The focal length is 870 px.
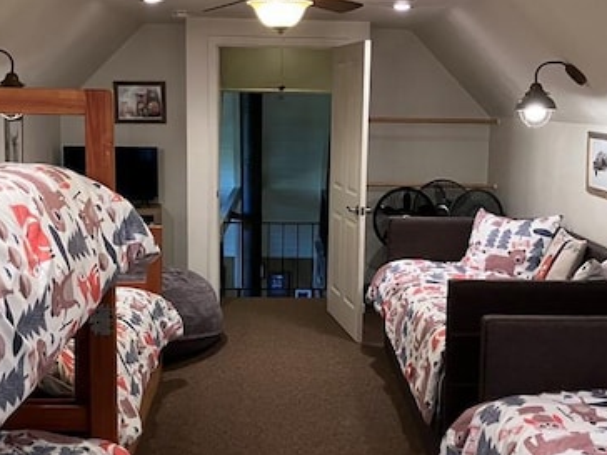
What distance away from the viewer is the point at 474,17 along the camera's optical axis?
4931 millimetres

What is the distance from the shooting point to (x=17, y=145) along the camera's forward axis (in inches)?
219

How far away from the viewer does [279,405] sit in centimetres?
453

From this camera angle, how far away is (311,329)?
5.98 meters

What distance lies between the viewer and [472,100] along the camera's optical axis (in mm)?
6801

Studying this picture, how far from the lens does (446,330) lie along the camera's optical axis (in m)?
3.71

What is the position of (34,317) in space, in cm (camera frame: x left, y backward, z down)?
(49, -160, 17)

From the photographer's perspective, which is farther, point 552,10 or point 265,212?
point 265,212

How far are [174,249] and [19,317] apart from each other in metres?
5.39

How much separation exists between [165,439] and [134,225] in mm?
1969

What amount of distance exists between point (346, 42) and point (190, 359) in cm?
238

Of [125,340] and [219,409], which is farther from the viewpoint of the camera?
[219,409]

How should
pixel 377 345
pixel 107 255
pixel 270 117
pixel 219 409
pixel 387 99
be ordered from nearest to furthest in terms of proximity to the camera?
pixel 107 255
pixel 219 409
pixel 377 345
pixel 387 99
pixel 270 117

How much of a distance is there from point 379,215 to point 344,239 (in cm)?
69

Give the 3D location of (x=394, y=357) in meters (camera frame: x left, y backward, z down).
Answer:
(-0.53, -5.08, 0.76)

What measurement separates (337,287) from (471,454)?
10.7ft

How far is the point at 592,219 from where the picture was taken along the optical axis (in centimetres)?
470

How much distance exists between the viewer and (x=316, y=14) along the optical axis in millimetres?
5727

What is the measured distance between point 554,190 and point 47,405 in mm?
3729

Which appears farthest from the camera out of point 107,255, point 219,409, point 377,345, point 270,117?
point 270,117

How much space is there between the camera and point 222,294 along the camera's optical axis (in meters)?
6.98

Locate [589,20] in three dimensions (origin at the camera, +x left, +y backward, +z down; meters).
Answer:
(-1.18, -3.60, -0.86)

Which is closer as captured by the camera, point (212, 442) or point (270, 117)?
point (212, 442)
